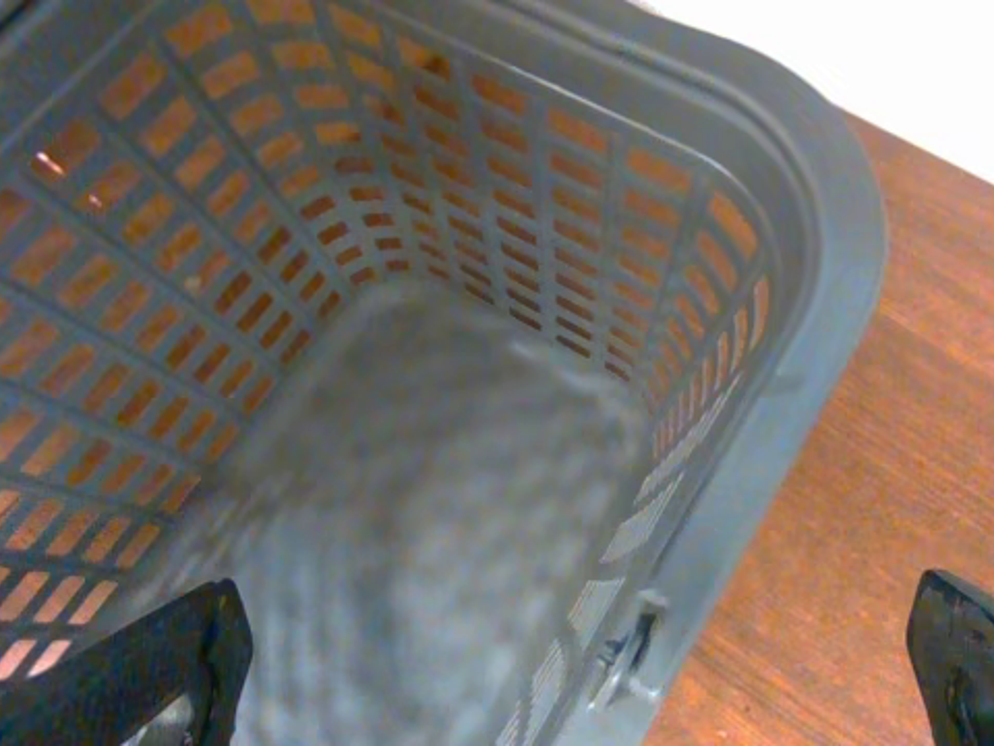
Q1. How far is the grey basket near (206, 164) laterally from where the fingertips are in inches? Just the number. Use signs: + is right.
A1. -6.9

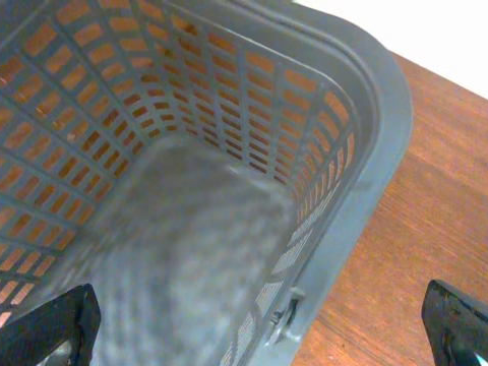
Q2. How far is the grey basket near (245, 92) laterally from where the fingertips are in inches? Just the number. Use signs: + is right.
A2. -0.7

